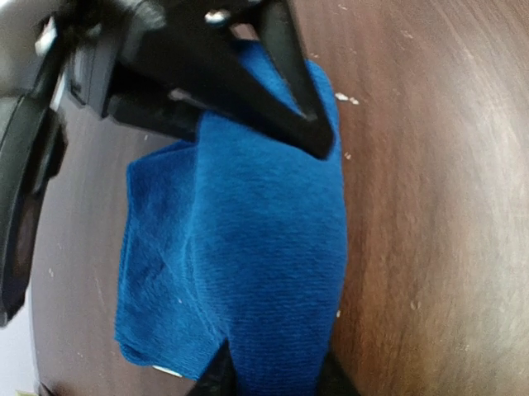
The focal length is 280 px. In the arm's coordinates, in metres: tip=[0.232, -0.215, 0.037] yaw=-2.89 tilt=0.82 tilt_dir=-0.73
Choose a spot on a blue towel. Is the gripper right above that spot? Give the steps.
Blue towel: pixel (234, 253)
Going straight down, the gripper lands at: (306, 335)
Offset right in the picture ≈ 0.003 m
Offset up in the picture ≈ 0.034 m
Picture right, in the arm's axes = (cos(yaw), sin(yaw)) = (cos(-2.89), sin(-2.89)) = (-0.969, -0.249)
Picture up, in the arm's axes = (-sin(yaw), cos(yaw)) = (0.249, -0.969)
Move = offset right × picture right + offset up × picture up = 0.003 × (-0.969, -0.249) + 0.034 × (0.249, -0.969) = (0.006, -0.034) m
Goal = tip + move = (0.232, -0.215) + (0.006, -0.034) = (0.238, -0.249) m
Distance to move = √(0.006² + (-0.034)²) = 0.035 m
Lined up (within 0.02 m)? 0.035 ≥ 0.02, so no
